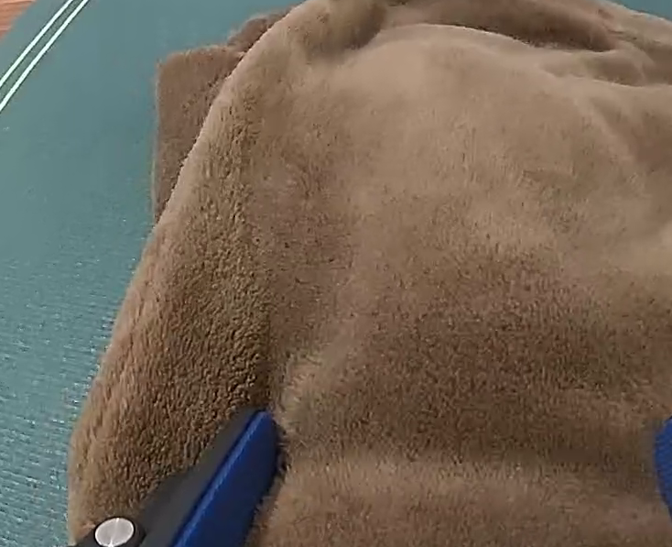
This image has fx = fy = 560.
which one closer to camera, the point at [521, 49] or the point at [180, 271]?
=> the point at [180, 271]
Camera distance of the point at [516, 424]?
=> 10.5 centimetres
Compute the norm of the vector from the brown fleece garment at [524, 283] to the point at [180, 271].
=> 7.4 centimetres
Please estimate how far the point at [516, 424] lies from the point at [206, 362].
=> 6.4 centimetres
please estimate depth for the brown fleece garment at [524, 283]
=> 11.6 centimetres
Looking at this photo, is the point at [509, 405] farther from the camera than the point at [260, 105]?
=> no
